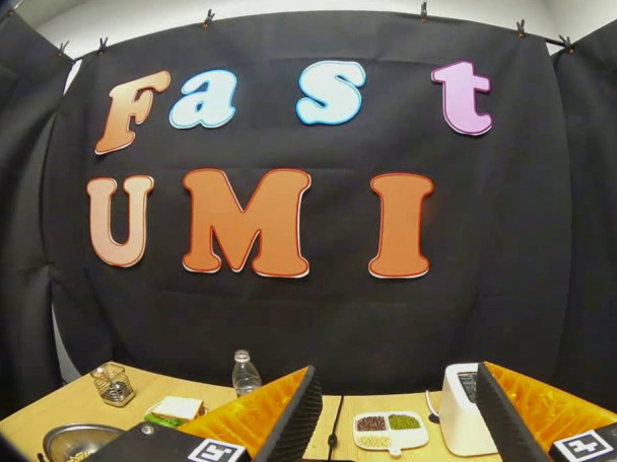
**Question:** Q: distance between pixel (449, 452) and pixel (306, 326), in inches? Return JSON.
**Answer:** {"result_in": 20.2}

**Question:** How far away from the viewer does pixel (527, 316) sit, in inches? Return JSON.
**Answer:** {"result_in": 30.7}

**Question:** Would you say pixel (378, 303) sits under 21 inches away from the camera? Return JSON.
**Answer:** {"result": false}

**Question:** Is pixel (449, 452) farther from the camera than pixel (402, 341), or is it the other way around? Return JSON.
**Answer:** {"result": "pixel (402, 341)"}

